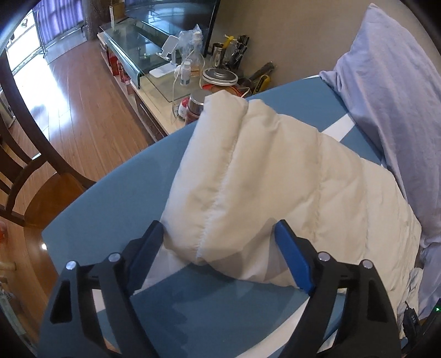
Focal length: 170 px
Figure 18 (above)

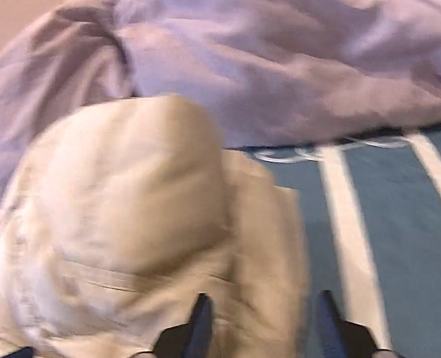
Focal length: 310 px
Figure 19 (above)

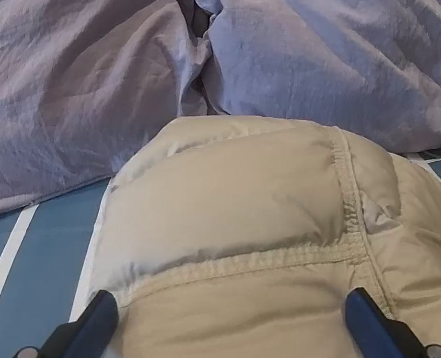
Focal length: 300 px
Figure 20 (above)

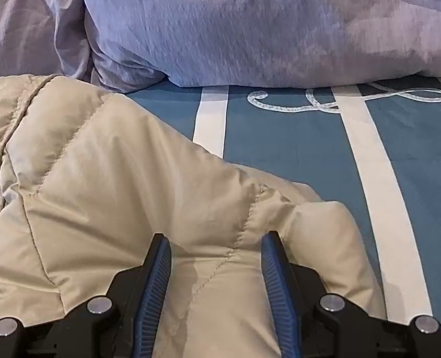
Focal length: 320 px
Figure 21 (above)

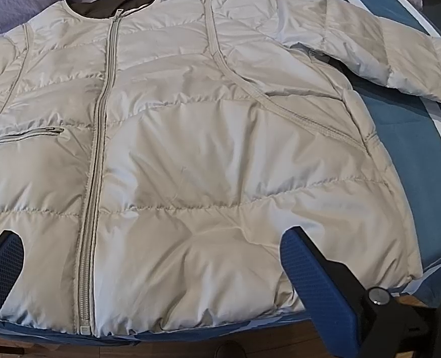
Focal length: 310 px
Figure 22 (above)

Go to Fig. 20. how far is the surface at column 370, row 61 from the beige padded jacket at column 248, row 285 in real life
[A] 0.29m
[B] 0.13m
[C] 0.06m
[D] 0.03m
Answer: A
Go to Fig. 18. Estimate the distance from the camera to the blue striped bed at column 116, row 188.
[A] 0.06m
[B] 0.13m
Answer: B
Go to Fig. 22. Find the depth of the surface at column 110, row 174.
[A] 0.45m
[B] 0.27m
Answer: B
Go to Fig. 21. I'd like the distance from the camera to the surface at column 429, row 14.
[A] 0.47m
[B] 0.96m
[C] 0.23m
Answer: C
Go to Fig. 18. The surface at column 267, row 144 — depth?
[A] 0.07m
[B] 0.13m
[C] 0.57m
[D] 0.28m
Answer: B
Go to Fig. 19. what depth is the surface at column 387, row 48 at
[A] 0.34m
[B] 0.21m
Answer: A
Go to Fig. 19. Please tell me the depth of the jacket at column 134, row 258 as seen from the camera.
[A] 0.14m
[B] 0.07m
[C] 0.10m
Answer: A
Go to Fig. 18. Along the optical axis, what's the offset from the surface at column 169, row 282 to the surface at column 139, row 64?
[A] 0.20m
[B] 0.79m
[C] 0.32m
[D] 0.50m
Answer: D
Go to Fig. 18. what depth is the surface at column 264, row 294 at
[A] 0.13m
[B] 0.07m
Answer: A
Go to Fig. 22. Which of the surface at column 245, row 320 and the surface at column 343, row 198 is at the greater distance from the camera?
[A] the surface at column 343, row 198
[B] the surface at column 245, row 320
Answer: A
